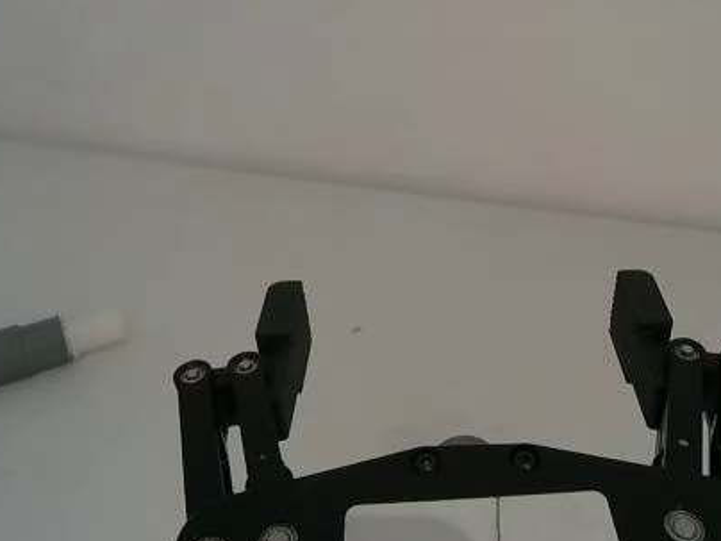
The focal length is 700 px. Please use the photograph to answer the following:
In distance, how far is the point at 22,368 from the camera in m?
0.36

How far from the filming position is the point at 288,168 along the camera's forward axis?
520 millimetres

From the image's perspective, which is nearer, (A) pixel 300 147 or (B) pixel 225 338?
(B) pixel 225 338

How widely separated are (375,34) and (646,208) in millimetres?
214

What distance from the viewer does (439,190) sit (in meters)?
0.49

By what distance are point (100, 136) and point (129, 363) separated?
249 mm

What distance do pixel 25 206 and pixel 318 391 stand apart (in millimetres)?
265

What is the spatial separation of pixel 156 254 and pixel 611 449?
283 mm

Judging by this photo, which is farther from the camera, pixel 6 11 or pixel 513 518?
pixel 6 11

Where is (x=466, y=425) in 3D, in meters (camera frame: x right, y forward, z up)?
(0.050, 0.329, -0.072)

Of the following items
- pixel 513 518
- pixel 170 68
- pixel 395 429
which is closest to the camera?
pixel 513 518

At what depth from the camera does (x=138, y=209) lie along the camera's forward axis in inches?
18.90

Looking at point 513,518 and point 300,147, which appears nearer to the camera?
point 513,518

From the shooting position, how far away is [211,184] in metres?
0.50

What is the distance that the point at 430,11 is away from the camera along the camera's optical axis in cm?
42.1

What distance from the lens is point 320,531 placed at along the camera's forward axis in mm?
114

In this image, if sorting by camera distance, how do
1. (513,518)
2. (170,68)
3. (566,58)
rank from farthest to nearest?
(170,68) > (566,58) > (513,518)

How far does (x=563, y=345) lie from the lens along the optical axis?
1.202ft

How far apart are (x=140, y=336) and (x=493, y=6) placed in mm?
275

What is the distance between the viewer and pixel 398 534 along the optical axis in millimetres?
112

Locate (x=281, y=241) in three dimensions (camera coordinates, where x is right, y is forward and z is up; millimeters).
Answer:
(-49, 446, 18)

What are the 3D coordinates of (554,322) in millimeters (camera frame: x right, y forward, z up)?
(107, 382, -29)

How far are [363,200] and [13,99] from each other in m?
0.29
